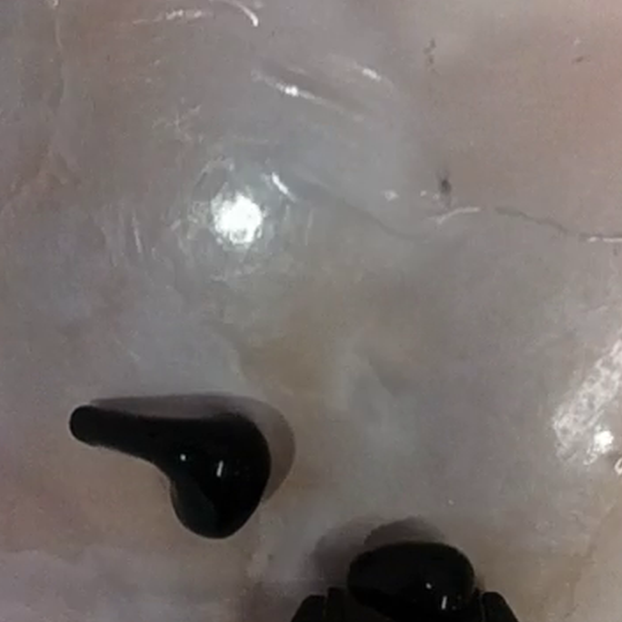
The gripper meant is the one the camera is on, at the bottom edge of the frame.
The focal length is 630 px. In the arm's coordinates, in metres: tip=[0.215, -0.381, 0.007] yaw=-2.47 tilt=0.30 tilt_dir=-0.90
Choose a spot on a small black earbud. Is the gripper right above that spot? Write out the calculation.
Small black earbud: at (417, 584)
Going straight down, the gripper lands at: (402, 619)
Gap right in the picture ≈ 0.002 m
Gap up in the picture ≈ 0.011 m
Picture right, in the arm's axes = (cos(yaw), sin(yaw)) = (cos(-2.47), sin(-2.47)) = (-0.783, -0.622)
Picture up, in the arm's axes = (-sin(yaw), cos(yaw)) = (0.622, -0.783)
Move = gap right × picture right + gap up × picture up = 0.002 × (-0.783, -0.622) + 0.011 × (0.622, -0.783) = (0.005, -0.010) m
New position = tip + move = (0.215, -0.381) + (0.005, -0.010) = (0.220, -0.391) m
Length of the move = √(0.005² + (-0.010)²) = 0.011 m
Lined up (within 0.02 m)? 0.011 < 0.02, so yes
